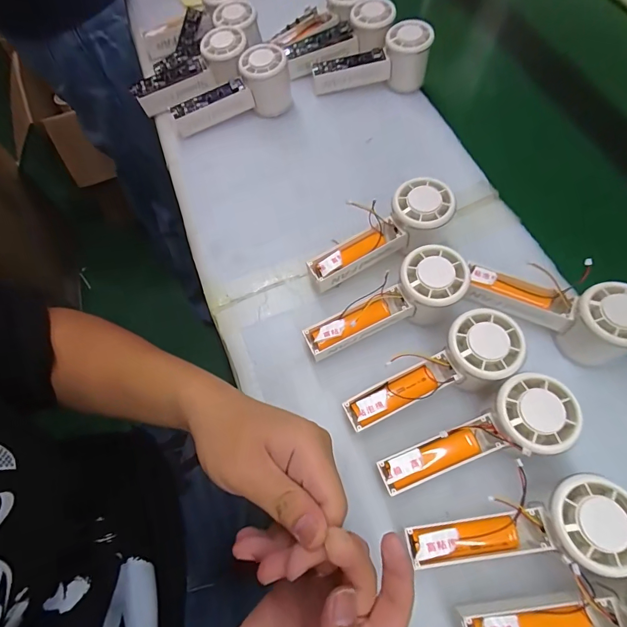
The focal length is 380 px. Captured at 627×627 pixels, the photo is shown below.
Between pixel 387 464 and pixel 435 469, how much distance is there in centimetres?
3.6

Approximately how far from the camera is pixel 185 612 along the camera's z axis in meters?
0.388

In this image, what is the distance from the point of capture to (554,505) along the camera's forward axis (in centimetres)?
25.2

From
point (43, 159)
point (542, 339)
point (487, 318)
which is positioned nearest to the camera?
point (487, 318)

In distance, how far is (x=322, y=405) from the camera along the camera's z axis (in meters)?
0.338

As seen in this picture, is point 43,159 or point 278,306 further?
point 43,159

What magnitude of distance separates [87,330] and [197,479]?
23.3cm

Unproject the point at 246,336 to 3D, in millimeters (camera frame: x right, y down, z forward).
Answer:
(-64, 22, 363)

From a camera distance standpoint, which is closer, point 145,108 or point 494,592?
point 494,592

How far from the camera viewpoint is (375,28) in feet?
1.594

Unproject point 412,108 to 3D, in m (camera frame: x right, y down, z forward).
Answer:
(0.126, -0.261, 0.485)

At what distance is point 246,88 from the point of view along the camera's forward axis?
1.480 ft

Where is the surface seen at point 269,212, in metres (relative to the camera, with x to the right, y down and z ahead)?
(-0.049, -0.112, 0.425)

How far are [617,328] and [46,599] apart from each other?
1.515 ft

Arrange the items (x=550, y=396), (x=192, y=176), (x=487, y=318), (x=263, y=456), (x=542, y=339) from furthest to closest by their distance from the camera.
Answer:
(x=192, y=176)
(x=542, y=339)
(x=487, y=318)
(x=550, y=396)
(x=263, y=456)

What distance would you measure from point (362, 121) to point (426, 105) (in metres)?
0.089

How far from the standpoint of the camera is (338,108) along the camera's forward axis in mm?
496

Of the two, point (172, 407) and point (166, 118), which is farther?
point (166, 118)

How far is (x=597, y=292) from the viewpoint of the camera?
1.039 ft

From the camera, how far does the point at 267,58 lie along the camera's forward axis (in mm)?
443

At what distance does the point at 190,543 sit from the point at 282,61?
0.558 m

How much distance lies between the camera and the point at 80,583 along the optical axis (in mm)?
277

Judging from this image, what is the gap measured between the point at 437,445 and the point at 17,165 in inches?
50.61
